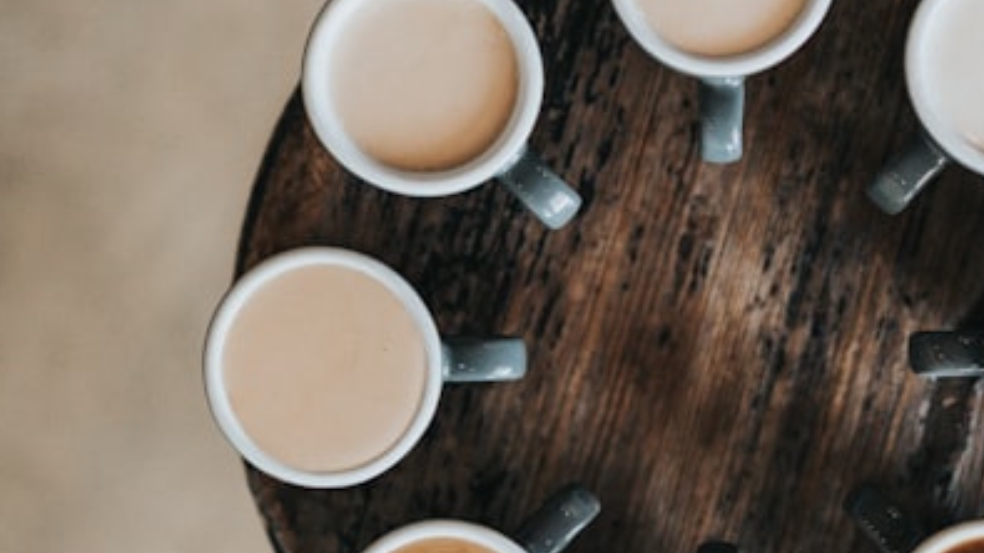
Q: Give the depth of the round wooden table relative to the camera.
A: approx. 720 millimetres
Q: Distance of the rim of mug at (327, 100) from the lens?
A: approx. 675 millimetres
